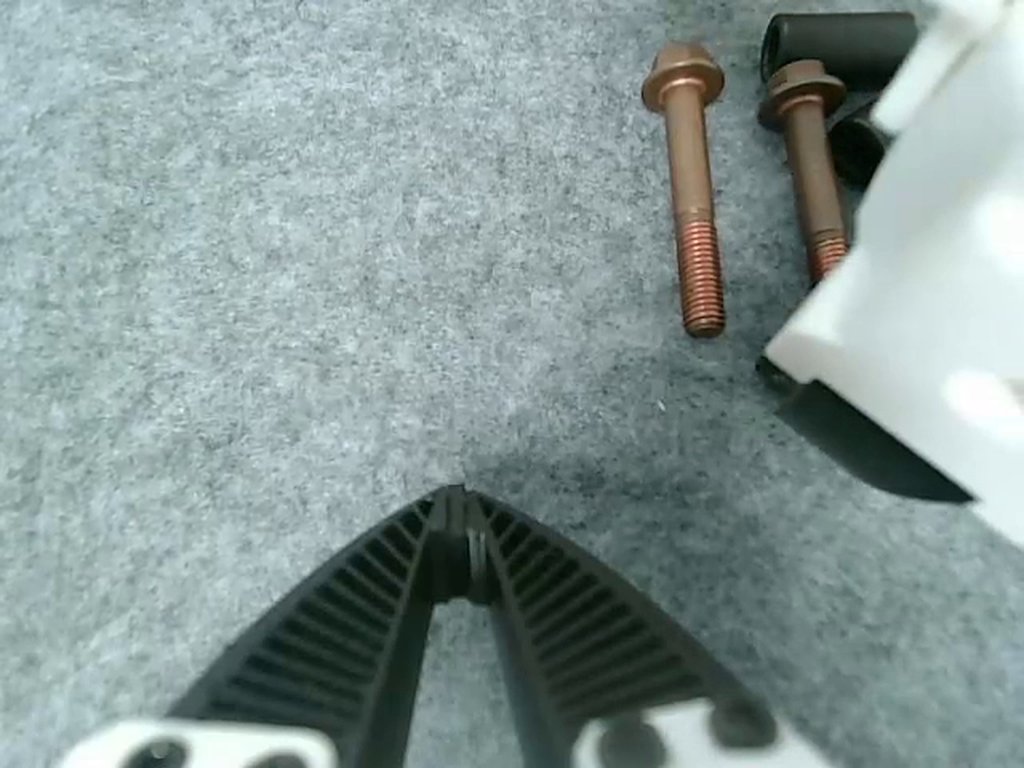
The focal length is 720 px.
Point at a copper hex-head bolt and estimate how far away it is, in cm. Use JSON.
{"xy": [684, 80], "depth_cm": 18.4}
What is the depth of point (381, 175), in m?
0.192
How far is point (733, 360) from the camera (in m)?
0.172
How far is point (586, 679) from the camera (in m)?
0.083
